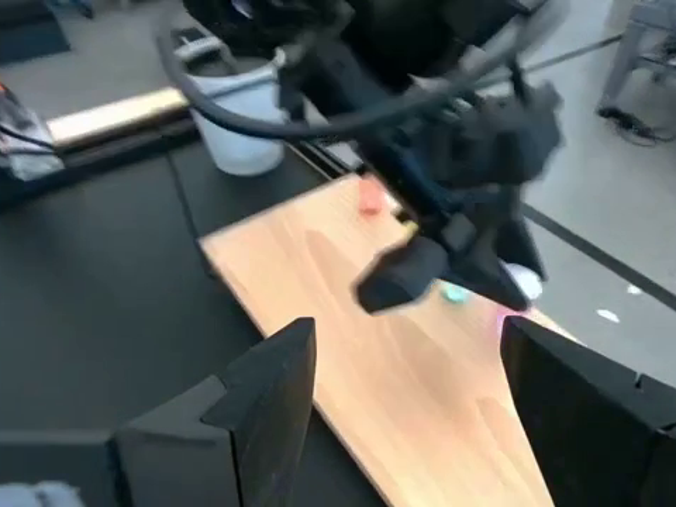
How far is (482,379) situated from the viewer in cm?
33.5

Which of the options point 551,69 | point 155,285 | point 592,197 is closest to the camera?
point 155,285

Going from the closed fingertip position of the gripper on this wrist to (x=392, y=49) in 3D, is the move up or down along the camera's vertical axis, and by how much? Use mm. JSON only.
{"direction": "up", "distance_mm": 126}

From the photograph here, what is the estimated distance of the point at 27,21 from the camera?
303.9cm

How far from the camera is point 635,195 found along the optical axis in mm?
1900

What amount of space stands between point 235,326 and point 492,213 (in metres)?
0.264

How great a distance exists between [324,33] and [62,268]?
1.330ft

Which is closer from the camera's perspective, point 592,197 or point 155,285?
point 155,285

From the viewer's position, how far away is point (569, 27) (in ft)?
10.960

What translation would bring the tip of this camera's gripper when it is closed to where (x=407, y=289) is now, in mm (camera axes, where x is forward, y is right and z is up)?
(126, 20, 0)

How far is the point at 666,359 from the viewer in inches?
51.68

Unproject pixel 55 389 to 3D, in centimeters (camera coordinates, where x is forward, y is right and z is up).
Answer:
(39.5, -23.9, -11.5)

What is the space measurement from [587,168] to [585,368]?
7.639 feet

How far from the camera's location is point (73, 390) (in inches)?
15.48

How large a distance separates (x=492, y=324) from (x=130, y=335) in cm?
32.7

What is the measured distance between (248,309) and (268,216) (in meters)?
0.120

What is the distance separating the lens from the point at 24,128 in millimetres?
641

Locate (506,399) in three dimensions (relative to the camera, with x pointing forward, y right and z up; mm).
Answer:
(322, 122, -106)

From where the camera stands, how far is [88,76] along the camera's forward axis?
289.2 centimetres

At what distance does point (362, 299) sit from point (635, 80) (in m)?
3.035

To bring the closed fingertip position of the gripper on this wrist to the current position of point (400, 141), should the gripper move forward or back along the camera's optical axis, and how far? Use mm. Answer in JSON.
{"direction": "forward", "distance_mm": 149}

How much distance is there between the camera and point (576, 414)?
7.2cm

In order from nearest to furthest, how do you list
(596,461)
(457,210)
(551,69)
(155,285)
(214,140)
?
1. (596,461)
2. (457,210)
3. (155,285)
4. (214,140)
5. (551,69)

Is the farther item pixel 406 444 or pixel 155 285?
pixel 155 285

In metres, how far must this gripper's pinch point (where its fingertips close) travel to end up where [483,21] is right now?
0.178

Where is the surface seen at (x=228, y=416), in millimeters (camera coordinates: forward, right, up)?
(61, -14, -22)

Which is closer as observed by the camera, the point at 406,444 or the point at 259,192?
the point at 406,444
